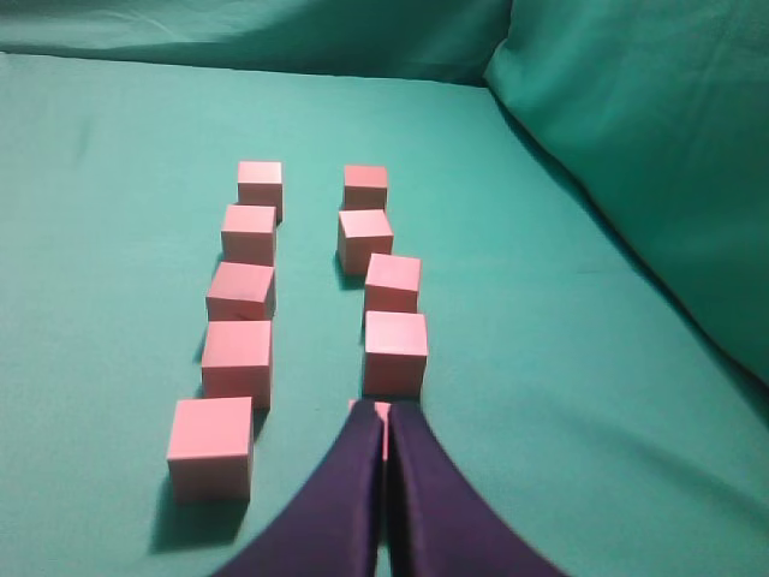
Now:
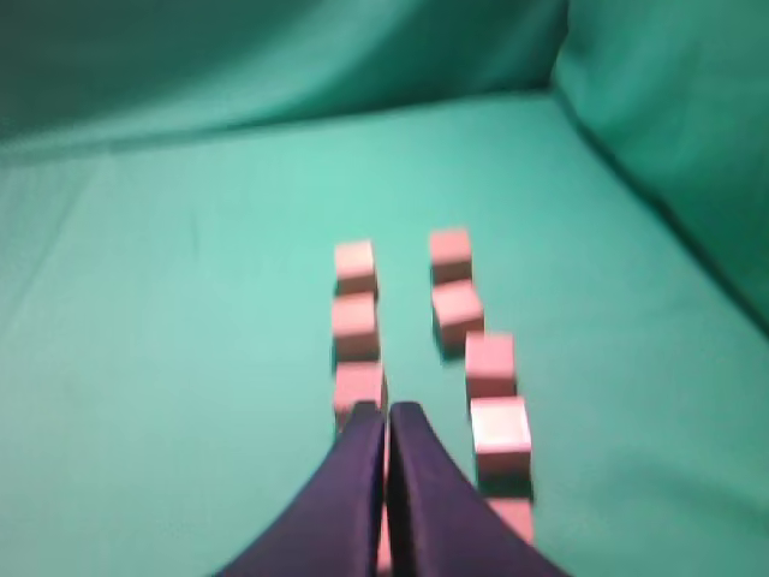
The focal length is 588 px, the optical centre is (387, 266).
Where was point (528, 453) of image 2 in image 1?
[423, 360]
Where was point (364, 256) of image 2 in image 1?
[272, 172]
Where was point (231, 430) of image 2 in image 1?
[76, 315]
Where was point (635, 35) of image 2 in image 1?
[573, 12]
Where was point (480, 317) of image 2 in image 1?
[388, 240]
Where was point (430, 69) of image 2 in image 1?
[369, 41]
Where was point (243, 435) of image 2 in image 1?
[90, 321]
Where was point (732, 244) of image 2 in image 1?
[645, 211]
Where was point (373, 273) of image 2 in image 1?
[278, 188]
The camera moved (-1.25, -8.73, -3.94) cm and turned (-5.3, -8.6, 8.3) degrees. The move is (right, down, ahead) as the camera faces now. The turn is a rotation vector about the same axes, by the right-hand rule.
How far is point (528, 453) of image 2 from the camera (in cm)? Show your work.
In image 1: (423, 360)
Lens distortion: small
Without the rotation = (423, 360) rotated by (5.3, 8.6, -8.3) degrees = (522, 294)
Parallax in y = 294 - 453 = -159 px
Pixels from centre = 294 - 266 = 28 px
Depth = (focal length * move down - pixels from centre * move ahead) / parallax = (588 * (-8.73) - 28 * (-3.94)) / (-159) = (-5133.24 - (-110.32)) / (-159) = -5022.92 / (-159) = 31.6 cm
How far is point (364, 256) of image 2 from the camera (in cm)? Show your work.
In image 1: (272, 172)
Lens distortion: small
Without the rotation = (272, 172) rotated by (5.3, 8.6, -8.3) degrees = (344, 129)
Parallax in y = 129 - 256 = -127 px
Pixels from centre = 129 - 266 = -137 px
Depth = (focal length * move down - pixels from centre * move ahead) / parallax = (588 * (-8.73) - (-137) * (-3.94)) / (-127) = (-5133.24 - 539.78) / (-127) = -5673.02 / (-127) = 44.7 cm
